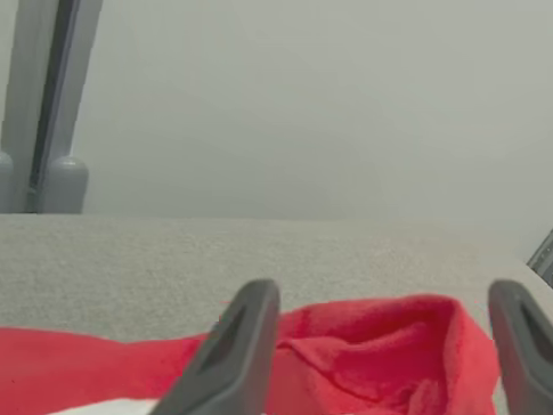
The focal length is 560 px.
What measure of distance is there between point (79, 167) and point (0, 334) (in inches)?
17.99

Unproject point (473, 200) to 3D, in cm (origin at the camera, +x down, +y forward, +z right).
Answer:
(-1.7, 98.3, 35.9)

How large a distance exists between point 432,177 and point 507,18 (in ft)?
0.869

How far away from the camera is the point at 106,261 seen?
0.351 m

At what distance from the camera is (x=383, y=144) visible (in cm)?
81.2

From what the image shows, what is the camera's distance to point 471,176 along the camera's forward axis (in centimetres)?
93.8

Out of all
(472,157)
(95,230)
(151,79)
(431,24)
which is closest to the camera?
(95,230)

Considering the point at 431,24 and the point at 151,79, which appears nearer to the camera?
the point at 151,79

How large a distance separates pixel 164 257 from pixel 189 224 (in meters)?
0.062

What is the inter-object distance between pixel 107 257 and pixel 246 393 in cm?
28.9

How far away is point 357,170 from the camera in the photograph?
82.3 centimetres

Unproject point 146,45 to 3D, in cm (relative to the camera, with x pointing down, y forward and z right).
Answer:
(-16.0, 60.9, -12.3)

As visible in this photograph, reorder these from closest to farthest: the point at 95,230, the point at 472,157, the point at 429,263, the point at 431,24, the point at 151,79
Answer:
the point at 95,230 < the point at 429,263 < the point at 151,79 < the point at 431,24 < the point at 472,157

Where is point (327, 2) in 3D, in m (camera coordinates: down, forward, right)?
(-0.229, 0.651, 0.060)

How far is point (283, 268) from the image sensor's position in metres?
0.399

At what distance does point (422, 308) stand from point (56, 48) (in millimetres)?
541

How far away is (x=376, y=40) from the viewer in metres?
0.704

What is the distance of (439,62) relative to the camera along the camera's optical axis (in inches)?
29.90

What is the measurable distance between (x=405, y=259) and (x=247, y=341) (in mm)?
407

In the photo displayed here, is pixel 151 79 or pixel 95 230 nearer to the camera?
pixel 95 230

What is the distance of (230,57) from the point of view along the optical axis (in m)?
0.649

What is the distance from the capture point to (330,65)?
2.295 feet

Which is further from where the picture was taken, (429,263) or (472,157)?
(472,157)
